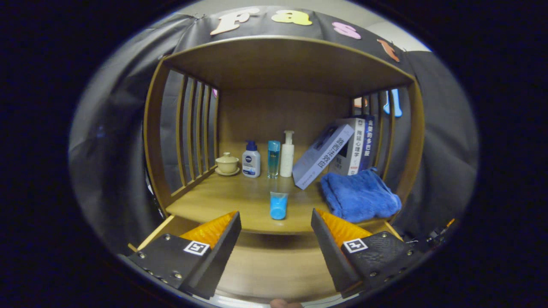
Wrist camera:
pixel [252, 180] or pixel [390, 196] farther away: pixel [252, 180]
measured depth of pixel [203, 204] (centimetres): 28
pixel [329, 220] camera depth (centimetres): 12
